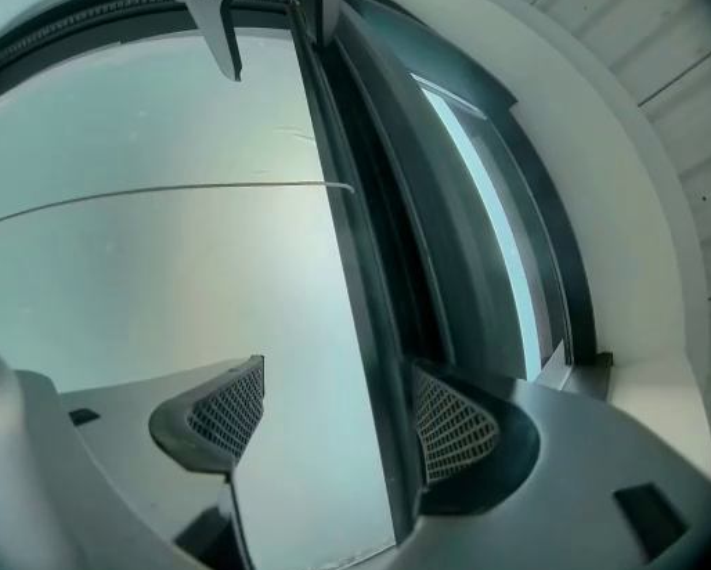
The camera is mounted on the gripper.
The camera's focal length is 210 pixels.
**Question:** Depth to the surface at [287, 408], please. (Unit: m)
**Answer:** 0.149

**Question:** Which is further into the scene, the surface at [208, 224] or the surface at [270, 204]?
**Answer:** surface at [270, 204]

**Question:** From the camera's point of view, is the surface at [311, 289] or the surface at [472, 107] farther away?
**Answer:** surface at [472, 107]

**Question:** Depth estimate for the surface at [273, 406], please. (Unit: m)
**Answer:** 0.145

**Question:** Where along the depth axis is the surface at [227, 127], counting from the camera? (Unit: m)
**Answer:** 0.157

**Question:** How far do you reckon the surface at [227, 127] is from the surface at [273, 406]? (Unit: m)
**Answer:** 0.267

